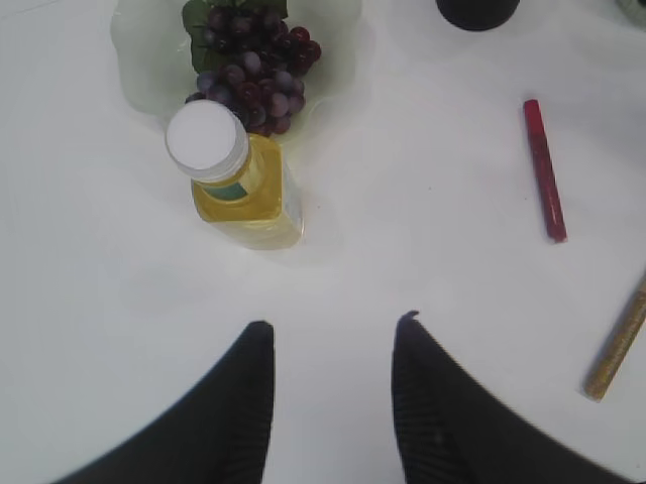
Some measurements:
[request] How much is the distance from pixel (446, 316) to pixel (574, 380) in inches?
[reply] 4.4 in.
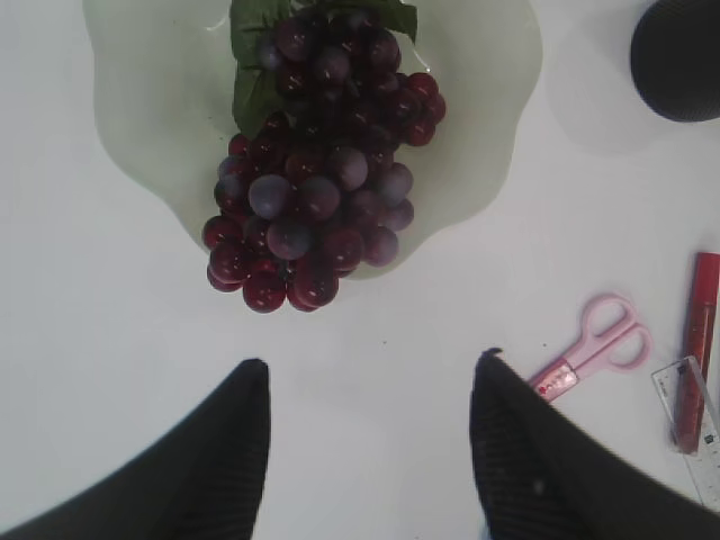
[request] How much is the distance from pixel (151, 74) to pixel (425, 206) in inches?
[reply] 6.1 in.
